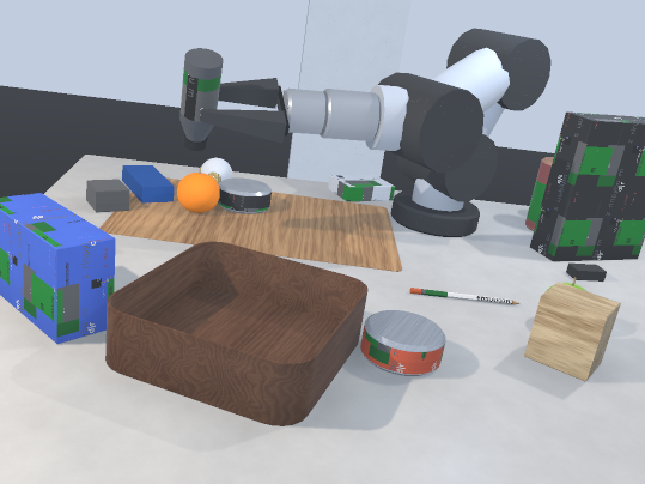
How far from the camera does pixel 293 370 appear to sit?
1.919 ft

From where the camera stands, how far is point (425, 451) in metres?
0.60

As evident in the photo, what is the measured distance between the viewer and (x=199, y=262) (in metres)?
0.81

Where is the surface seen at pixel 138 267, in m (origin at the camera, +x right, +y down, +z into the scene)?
(-0.226, 0.032, 0.863)

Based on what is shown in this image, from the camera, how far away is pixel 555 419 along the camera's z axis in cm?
67.6

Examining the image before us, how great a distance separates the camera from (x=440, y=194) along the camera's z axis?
1135mm

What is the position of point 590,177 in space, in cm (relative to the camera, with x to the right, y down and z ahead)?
(39.3, -9.4, 105.8)

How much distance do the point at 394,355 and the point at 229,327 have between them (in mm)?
177

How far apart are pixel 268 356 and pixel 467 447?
21.0 cm

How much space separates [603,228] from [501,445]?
1.935 ft

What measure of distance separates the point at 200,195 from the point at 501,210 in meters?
0.58

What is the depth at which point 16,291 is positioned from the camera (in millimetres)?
716

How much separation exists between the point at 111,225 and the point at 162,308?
0.896 feet

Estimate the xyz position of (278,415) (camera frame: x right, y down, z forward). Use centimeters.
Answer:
(-3.8, 14.7, 59.8)

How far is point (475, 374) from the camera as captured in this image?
73.5cm

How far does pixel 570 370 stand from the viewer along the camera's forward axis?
29.92 inches

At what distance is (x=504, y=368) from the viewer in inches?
29.77
